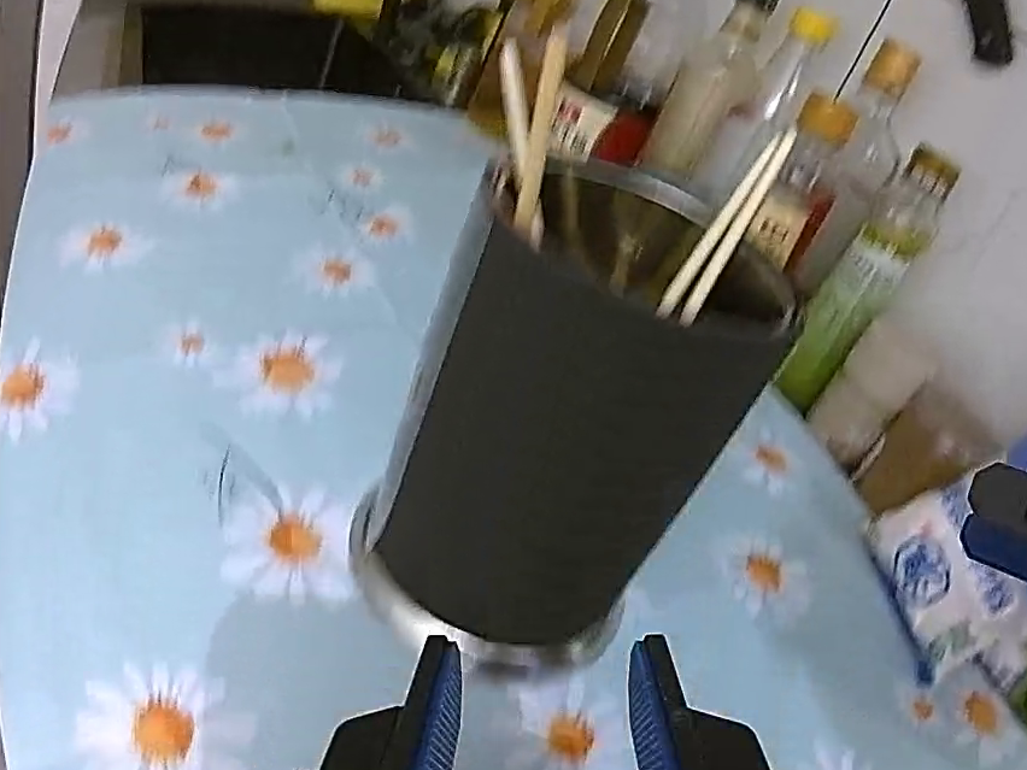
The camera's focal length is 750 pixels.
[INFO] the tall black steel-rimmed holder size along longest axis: 190mm
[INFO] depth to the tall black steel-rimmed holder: 204mm
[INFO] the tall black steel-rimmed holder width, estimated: 95mm
